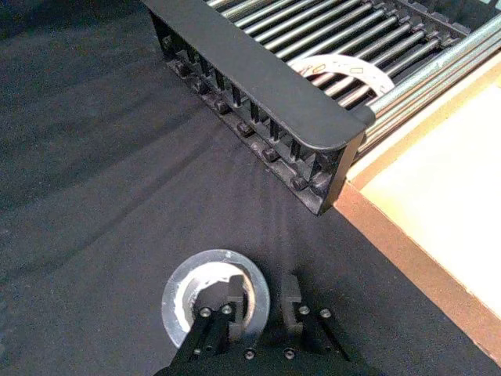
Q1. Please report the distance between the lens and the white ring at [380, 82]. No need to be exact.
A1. 25 cm.

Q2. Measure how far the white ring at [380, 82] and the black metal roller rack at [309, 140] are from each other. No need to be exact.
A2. 15 cm.

